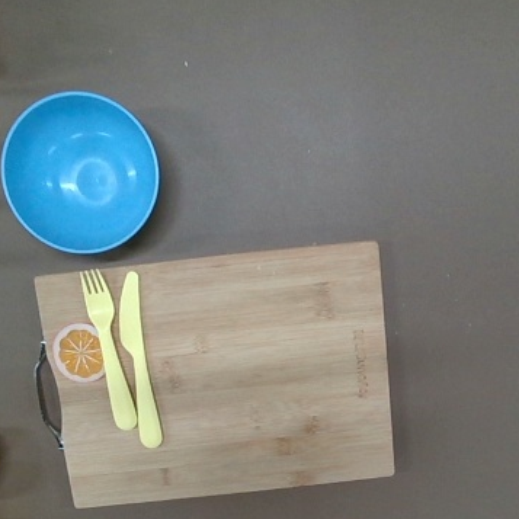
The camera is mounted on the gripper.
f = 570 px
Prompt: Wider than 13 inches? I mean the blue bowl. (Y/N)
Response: N

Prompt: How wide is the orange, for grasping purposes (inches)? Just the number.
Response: 1.8

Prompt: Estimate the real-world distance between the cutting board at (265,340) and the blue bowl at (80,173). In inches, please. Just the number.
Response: 9.1

